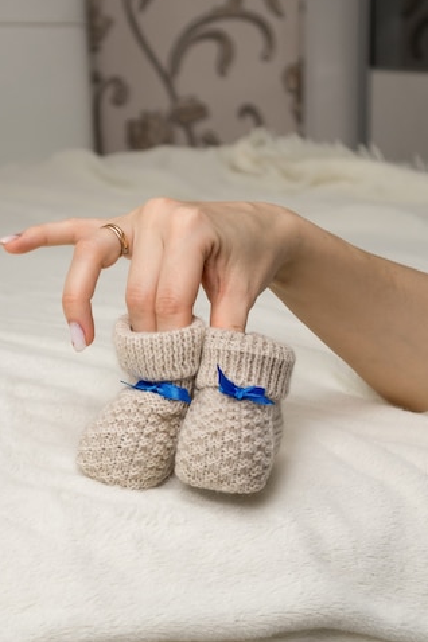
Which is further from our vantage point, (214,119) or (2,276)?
(214,119)

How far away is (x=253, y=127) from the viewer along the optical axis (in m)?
3.19

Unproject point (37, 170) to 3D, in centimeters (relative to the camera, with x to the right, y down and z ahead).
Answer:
(-36, -31, 220)

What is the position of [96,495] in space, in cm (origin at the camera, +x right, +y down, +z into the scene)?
(-7, 11, 66)

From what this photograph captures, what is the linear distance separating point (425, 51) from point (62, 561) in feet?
7.58

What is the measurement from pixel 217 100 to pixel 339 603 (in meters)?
2.66

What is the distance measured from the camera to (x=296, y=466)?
71 cm

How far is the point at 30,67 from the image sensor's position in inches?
112

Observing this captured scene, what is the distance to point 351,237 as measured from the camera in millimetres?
1533

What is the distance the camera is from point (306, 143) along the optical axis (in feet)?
7.74

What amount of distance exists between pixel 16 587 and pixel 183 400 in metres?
0.16

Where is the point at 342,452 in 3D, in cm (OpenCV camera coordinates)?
(9, 9, 74)

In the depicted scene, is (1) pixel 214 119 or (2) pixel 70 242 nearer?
(2) pixel 70 242

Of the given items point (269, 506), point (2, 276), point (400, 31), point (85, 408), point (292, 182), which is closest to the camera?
point (269, 506)

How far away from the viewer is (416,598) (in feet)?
2.15

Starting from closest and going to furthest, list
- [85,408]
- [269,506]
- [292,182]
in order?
1. [269,506]
2. [85,408]
3. [292,182]

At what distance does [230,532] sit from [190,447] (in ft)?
0.18

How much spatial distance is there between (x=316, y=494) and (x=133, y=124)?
8.48ft

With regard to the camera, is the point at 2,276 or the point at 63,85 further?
the point at 63,85

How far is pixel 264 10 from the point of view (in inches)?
122

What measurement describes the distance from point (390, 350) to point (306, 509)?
0.21 metres

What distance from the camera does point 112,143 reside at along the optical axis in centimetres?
318

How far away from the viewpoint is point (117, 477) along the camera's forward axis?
0.67 meters
